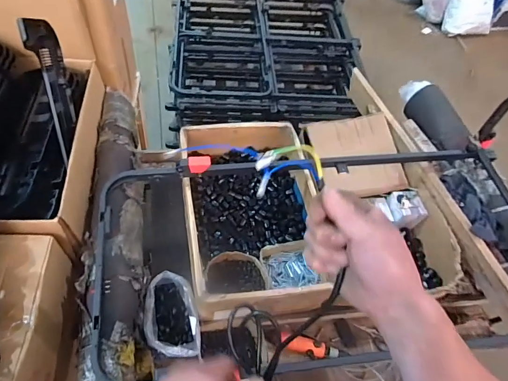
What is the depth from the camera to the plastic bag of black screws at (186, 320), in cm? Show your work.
Opposite edges: (171, 272), (171, 358)
True span across the line of sight ≈ 20.8 cm
Apparent span = 358 - 272 = 86 px
Focal length ≈ 340 px
Distance from the camera = focal length × true span / apparent span = 340 × 20.8 / 86 = 82.2 cm
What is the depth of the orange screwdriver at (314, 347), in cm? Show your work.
Opposite edges: (280, 339), (340, 355)
True span across the line of sight ≈ 15.9 cm
Apparent span = √((340 - 280)² + (355 - 339)²) = 62 px
Distance from the camera = focal length × true span / apparent span = 340 × 15.9 / 62 = 87.2 cm
